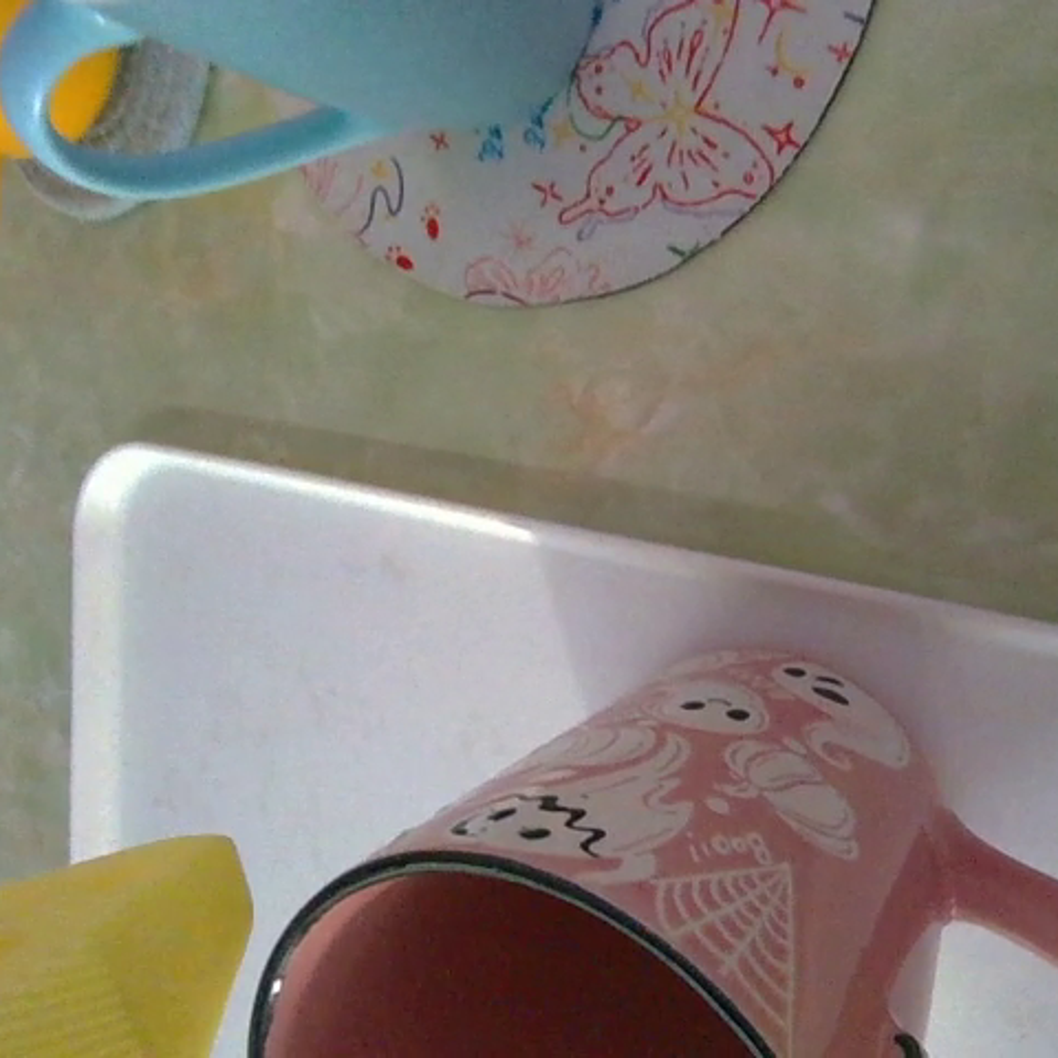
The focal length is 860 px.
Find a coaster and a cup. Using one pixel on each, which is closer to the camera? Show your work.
Coaster: at (691, 104), depth ≈ 20.1 cm
Cup: at (389, 67), depth ≈ 16.7 cm
Depths: 16.7 < 20.1
Closer: cup
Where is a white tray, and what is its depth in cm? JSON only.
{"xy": [314, 655], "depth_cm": 26.5}
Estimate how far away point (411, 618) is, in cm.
24.9
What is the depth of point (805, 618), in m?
0.202
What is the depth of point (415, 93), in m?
0.183
